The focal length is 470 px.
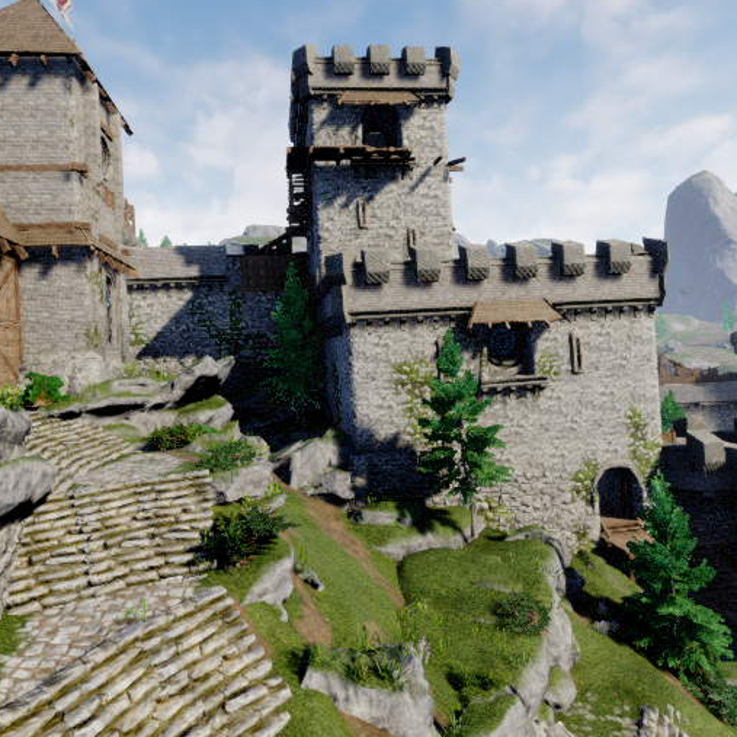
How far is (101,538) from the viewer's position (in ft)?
41.1

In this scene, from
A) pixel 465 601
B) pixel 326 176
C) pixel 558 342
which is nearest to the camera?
pixel 465 601

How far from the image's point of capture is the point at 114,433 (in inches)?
808

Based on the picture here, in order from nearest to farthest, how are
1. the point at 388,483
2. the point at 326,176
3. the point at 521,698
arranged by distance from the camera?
the point at 521,698 → the point at 388,483 → the point at 326,176

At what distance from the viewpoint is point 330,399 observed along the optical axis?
36.5 m

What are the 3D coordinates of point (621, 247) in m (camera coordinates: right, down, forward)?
(15.16, -7.39, 29.01)

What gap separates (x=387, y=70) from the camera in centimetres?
3137

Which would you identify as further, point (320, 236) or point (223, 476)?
point (320, 236)

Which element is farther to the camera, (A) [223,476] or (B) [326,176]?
(B) [326,176]

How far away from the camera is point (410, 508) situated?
83.7ft

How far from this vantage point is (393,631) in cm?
1731

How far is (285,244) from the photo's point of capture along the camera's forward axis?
140ft

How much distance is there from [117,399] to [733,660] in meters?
30.5

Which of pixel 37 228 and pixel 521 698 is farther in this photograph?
pixel 37 228

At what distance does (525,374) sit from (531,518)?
8494mm

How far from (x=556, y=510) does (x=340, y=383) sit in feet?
49.1

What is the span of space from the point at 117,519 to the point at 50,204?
53.5 feet

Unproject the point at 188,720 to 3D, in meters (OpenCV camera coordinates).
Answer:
(-3.40, 6.55, 8.85)

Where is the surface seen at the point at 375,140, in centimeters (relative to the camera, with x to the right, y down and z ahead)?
(56, -2030, 4026)

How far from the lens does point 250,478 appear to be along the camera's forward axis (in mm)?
16092

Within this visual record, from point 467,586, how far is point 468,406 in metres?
7.85

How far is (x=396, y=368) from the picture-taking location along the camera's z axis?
27.5m

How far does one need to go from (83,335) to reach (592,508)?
1192 inches
